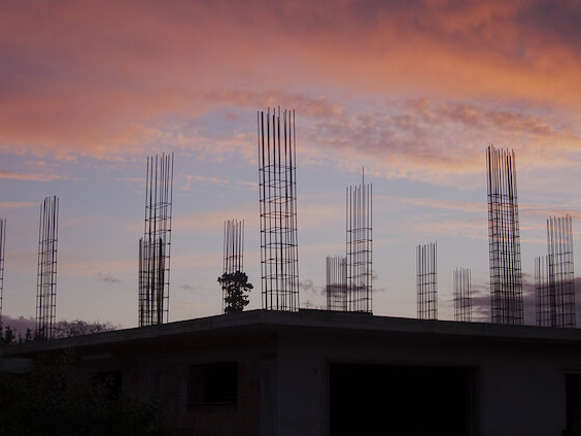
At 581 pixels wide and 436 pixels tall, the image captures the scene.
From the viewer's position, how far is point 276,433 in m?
16.3

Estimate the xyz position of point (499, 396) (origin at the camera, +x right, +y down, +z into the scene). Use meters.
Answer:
(5.00, 4.27, 20.16)

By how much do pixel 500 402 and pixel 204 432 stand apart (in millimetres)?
7110

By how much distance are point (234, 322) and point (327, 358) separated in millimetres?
2804

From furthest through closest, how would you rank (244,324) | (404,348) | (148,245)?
(148,245)
(404,348)
(244,324)

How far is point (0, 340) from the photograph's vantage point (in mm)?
38549

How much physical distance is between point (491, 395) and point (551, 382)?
2.14m

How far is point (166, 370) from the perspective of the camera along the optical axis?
792 inches

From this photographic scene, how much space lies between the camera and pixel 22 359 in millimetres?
27311

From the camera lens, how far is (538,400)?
20.9 m

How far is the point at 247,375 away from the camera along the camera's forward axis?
1741cm

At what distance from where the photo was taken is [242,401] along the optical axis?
57.2 ft

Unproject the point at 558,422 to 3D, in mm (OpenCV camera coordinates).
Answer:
(6754, 5135, 21183)

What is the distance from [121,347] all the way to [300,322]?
7.05 meters

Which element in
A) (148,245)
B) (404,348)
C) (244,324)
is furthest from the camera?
(148,245)

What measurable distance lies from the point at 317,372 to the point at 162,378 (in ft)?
15.8

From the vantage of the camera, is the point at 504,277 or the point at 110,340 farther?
the point at 504,277

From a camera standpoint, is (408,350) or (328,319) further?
(408,350)

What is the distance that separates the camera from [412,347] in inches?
741

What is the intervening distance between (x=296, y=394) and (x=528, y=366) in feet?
23.3

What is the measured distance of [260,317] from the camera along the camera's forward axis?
15.0 metres

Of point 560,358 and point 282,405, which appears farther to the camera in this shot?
point 560,358

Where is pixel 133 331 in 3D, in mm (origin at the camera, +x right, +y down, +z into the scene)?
(-3489, 2517, 18566)
